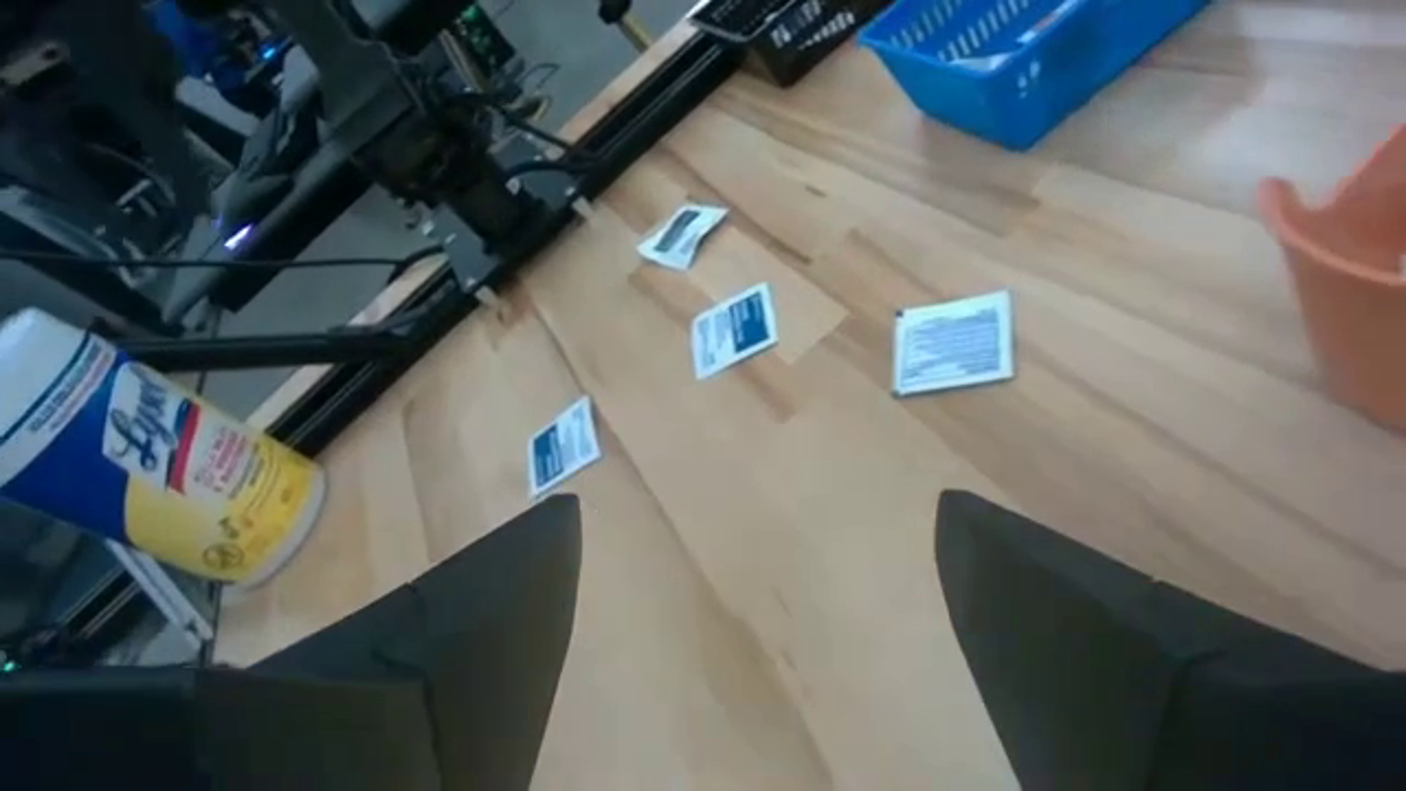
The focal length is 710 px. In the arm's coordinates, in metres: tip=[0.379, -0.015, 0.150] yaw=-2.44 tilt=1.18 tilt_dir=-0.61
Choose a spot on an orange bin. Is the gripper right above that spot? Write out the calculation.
Orange bin: pixel (1345, 238)
Where the gripper would land: (1023, 775)
Gap right in the picture ≈ 0.139 m
Gap up in the picture ≈ 0.117 m
Picture right, in the arm's axes = (cos(yaw), sin(yaw)) = (cos(-2.44), sin(-2.44)) = (-0.764, -0.645)
Picture up, in the arm's axes = (-sin(yaw), cos(yaw)) = (0.645, -0.764)
Move = gap right × picture right + gap up × picture up = 0.139 × (-0.764, -0.645) + 0.117 × (0.645, -0.764) = (-0.031, -0.179) m
Target = tip + move = (0.379, -0.015) + (-0.031, -0.179) = (0.348, -0.194) m
Distance to move = √((-0.031)² + (-0.179)²) = 0.182 m
Lined up (within 0.02 m)? 0.182 ≥ 0.02, so no
